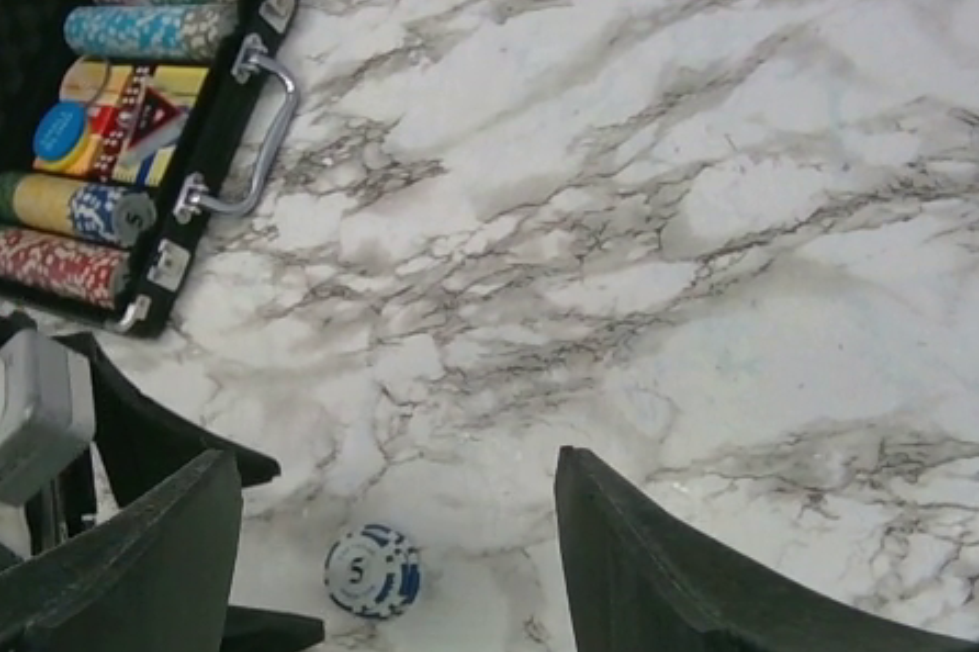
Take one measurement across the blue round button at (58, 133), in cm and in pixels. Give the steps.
True size ≈ 4.7 cm
Edges: (46, 159), (74, 104)
Apparent size = √((74 - 46)² + (159 - 104)²) = 62 px
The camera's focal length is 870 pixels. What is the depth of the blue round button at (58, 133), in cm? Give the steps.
Depth = focal length × true size / apparent size = 870 × 4.7 / 62 = 66.0 cm
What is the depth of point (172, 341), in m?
0.57
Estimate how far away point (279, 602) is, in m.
0.47
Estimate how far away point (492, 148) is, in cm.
49.7
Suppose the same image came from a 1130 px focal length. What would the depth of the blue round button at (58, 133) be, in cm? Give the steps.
Depth = focal length × true size / apparent size = 1130 × 4.7 / 62 = 85.7 cm
